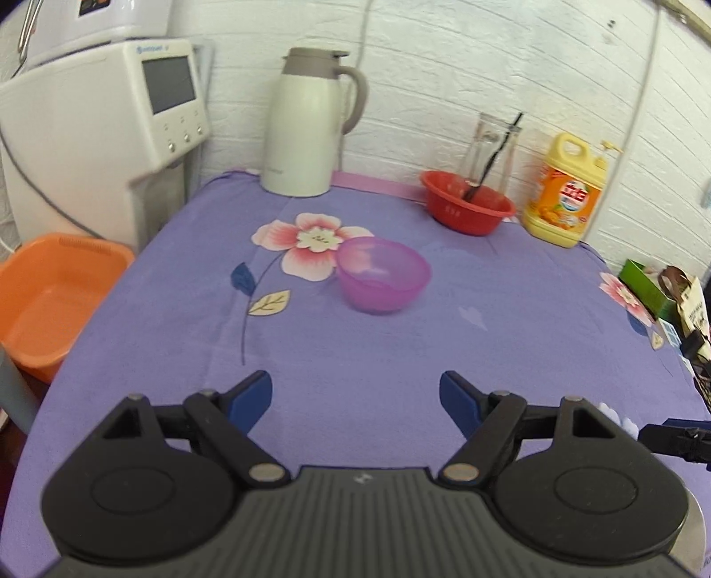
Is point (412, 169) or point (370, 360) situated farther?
point (412, 169)

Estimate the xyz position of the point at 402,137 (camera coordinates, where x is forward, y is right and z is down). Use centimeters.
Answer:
(61.3, 7.0, -31.7)

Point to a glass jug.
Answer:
(489, 147)

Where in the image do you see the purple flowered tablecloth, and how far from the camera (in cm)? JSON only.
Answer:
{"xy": [356, 347], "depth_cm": 30.1}

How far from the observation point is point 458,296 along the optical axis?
1.309 feet

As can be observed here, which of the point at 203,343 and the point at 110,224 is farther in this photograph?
the point at 110,224

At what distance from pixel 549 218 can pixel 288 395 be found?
24.47 inches

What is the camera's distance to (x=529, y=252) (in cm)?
56.5

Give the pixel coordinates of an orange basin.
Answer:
[49, 303]

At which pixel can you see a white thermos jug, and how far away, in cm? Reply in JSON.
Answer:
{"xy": [307, 125], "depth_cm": 46.9}

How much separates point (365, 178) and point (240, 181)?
25.0 centimetres

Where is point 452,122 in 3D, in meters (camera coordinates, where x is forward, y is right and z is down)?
(0.592, 0.172, -0.349)

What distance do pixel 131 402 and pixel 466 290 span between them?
15.53 inches

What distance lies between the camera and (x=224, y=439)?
0.07 m

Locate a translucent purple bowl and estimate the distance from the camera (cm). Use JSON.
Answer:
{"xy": [383, 274], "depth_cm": 39.2}

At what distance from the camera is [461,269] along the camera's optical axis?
1.490ft

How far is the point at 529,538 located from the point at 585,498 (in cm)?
1.6

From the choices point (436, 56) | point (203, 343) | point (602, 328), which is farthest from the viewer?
point (436, 56)

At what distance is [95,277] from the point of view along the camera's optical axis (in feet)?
1.52

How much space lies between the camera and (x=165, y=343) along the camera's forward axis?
0.25 m

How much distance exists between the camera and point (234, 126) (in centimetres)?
57.5

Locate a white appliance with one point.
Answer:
(98, 129)

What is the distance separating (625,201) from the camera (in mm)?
680
